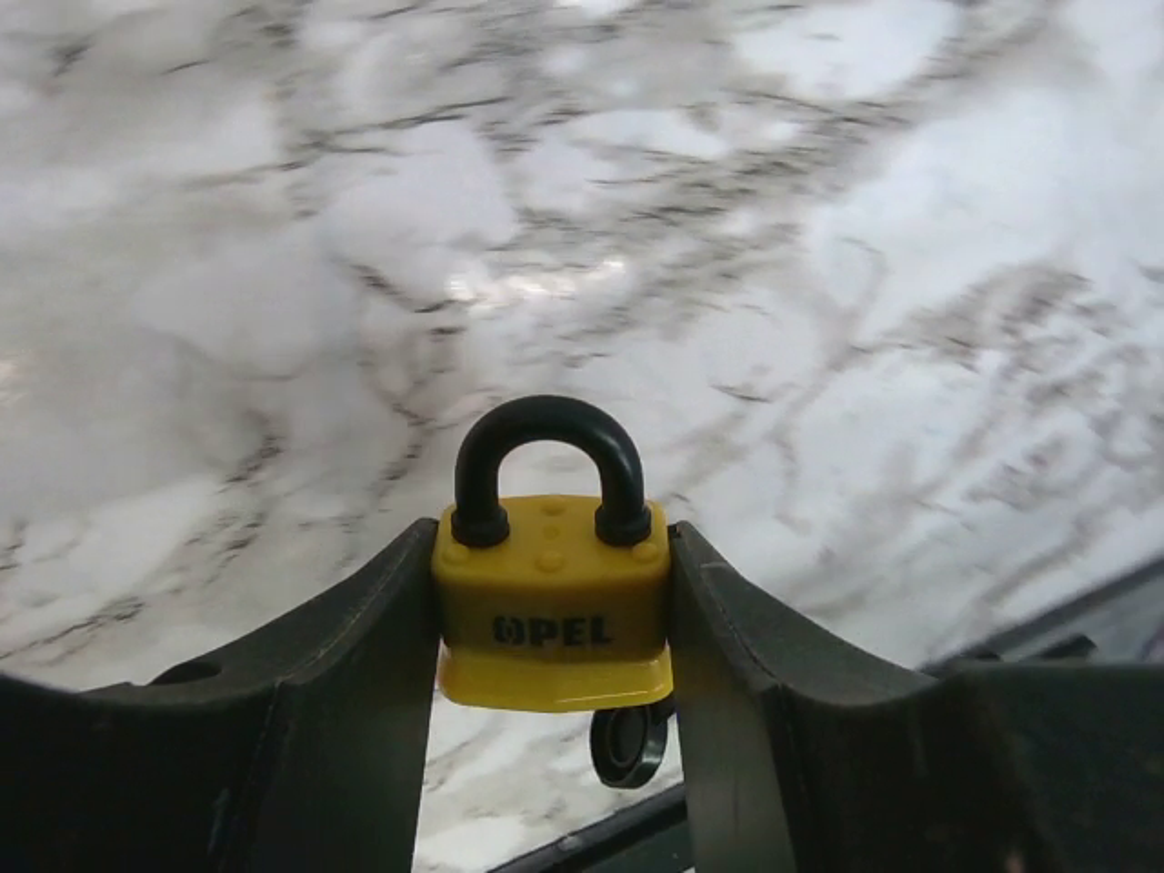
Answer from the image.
Teleop here, how wide is the padlock so I can set the jaws?
1: 4.2 centimeters 2: 8.1 centimeters 3: 2.2 centimeters

1: 4.2 centimeters

